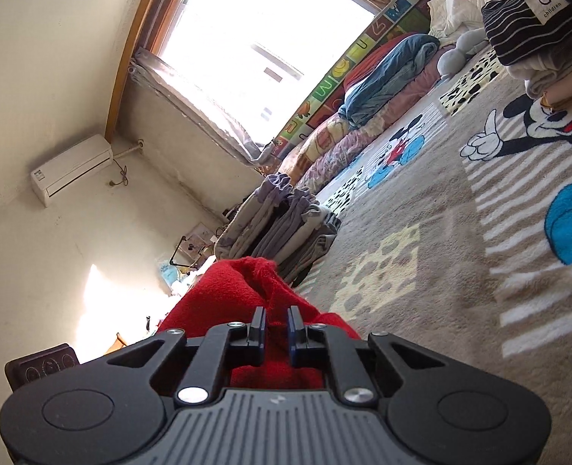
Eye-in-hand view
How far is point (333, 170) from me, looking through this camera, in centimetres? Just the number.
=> 128.6
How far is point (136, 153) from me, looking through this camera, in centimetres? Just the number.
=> 246.7
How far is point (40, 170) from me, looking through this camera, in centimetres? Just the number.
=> 161.6
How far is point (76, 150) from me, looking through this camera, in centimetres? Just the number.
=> 192.6
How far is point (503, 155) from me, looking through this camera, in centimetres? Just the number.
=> 23.5
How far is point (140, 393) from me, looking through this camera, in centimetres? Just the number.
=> 4.9
